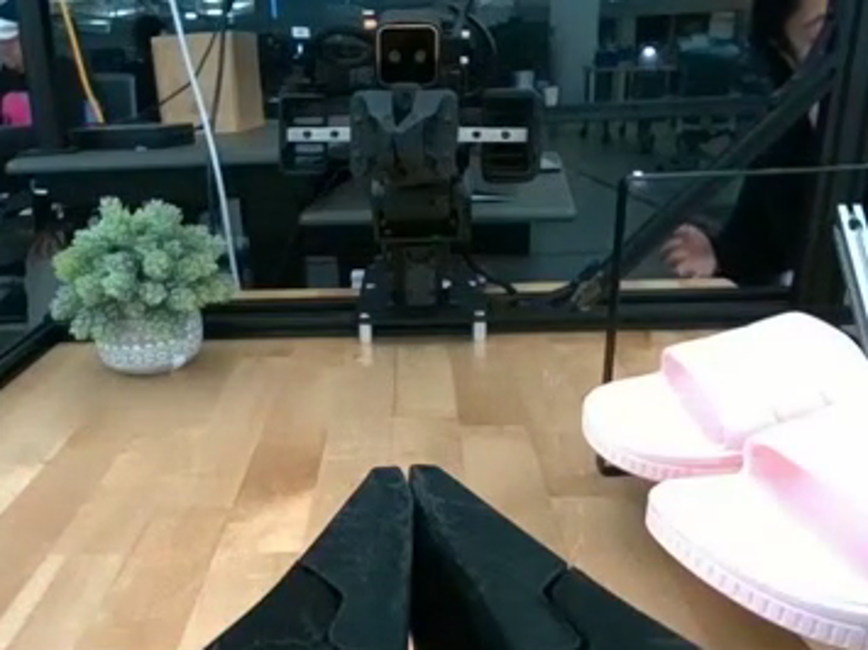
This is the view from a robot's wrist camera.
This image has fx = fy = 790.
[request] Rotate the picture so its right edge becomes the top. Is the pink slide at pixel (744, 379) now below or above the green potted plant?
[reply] Above
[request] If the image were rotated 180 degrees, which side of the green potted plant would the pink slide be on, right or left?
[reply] Left
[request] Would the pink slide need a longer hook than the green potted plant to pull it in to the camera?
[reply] No
